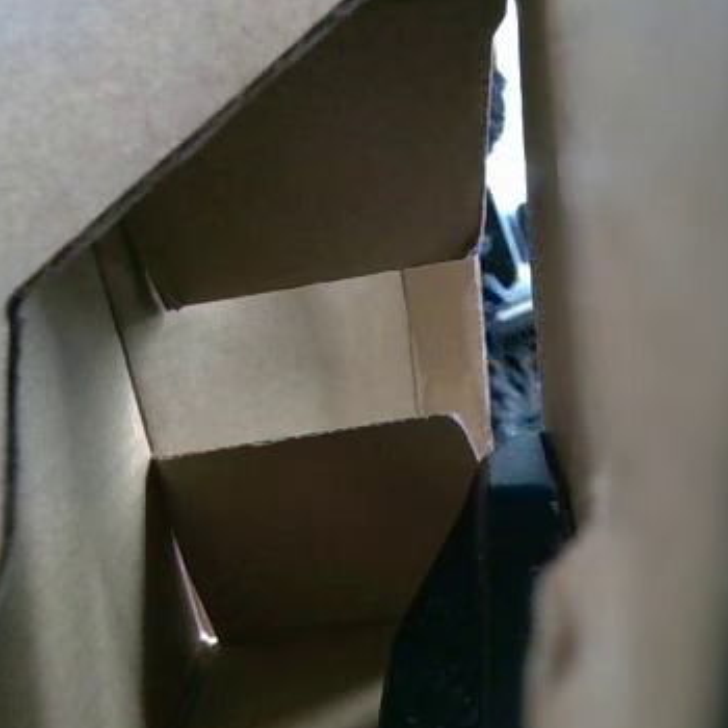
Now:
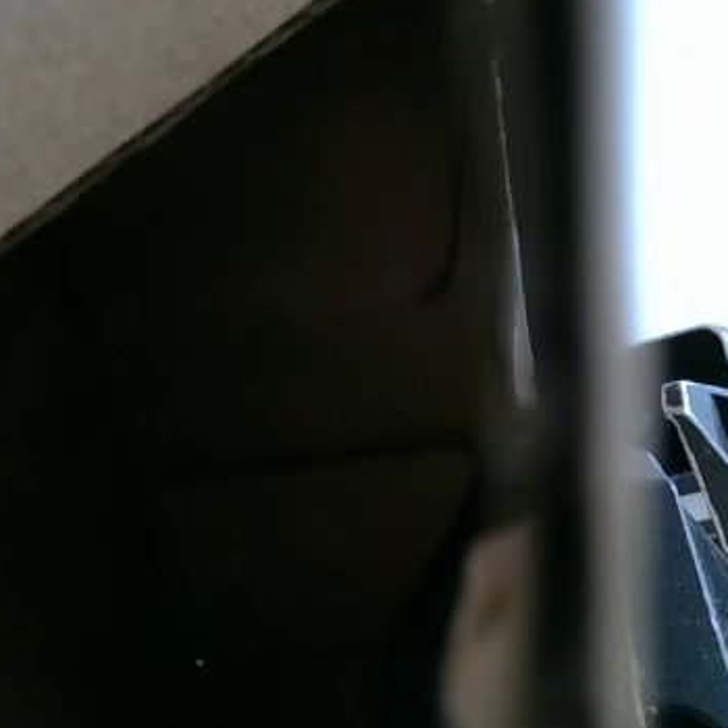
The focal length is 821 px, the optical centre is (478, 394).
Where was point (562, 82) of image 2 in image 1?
moved
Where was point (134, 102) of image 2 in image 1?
on the gripper
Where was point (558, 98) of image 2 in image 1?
moved
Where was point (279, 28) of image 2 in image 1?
on the gripper
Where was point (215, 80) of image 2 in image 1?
on the gripper
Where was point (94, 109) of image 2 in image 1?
on the gripper
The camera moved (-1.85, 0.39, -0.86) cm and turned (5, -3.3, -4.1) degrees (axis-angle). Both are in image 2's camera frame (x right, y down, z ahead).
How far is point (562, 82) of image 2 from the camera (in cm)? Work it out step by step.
Match in image 1: it moved, so can't triangulate
Estimated depth: about 8.5 cm
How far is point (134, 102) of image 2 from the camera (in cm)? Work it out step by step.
Match in image 1: it moves with the camera, so can't triangulate
Estimated depth: about 5.0 cm
